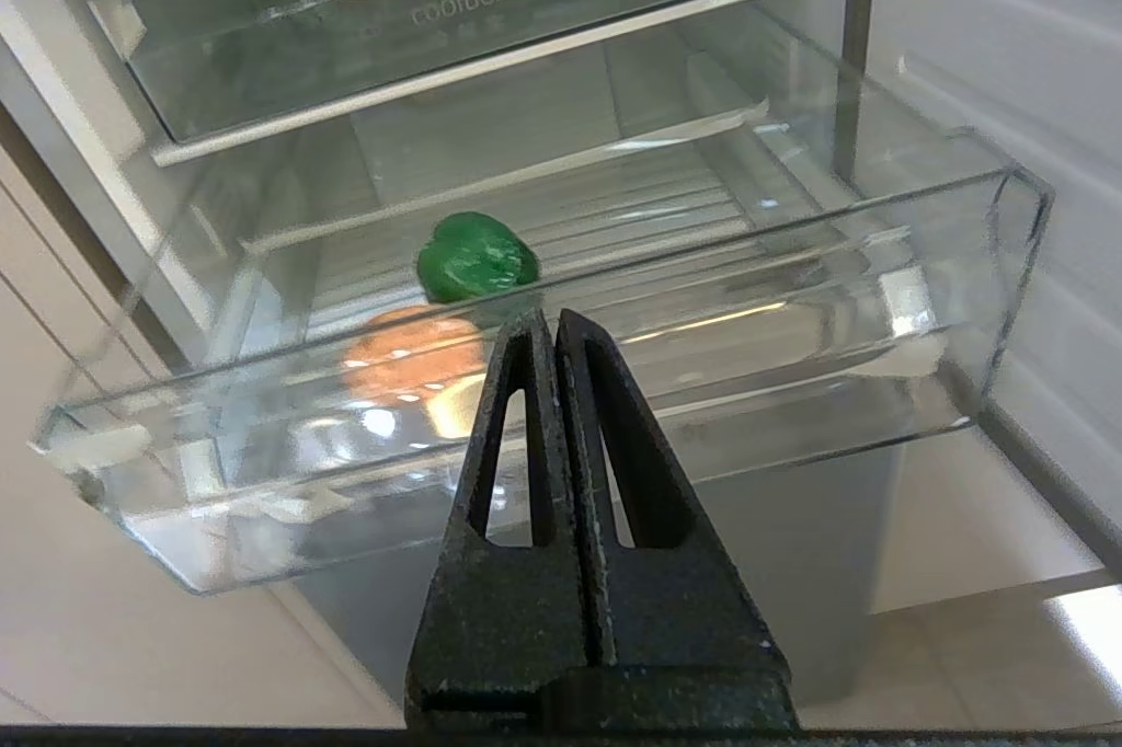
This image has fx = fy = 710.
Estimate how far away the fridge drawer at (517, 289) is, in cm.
32.9
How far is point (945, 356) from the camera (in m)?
0.36
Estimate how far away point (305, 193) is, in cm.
63.5
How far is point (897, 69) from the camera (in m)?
0.39
